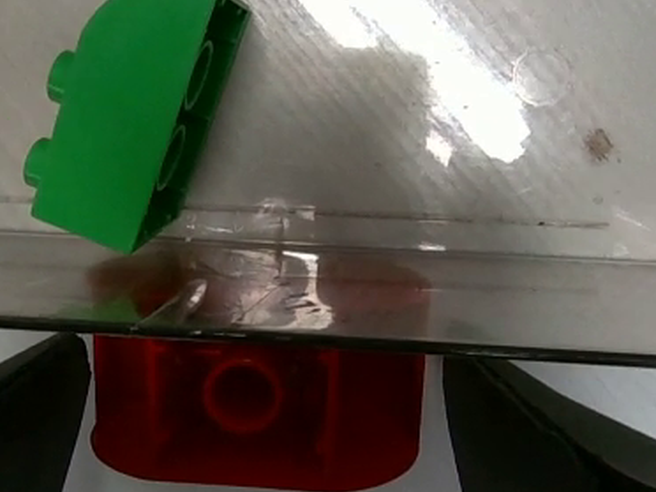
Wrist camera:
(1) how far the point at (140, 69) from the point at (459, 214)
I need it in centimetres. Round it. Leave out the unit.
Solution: 7
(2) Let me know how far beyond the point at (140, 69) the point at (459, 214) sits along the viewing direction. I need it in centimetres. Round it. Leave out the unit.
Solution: 4
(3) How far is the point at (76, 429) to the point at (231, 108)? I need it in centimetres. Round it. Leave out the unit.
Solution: 7
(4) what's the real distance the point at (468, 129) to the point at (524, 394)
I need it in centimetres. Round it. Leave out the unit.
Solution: 6
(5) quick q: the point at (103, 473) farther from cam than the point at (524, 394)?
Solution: yes
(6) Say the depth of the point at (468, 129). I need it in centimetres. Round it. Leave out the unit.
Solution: 14
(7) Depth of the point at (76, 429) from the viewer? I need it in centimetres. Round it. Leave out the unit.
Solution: 14
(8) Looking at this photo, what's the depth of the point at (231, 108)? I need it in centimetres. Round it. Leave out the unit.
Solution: 15
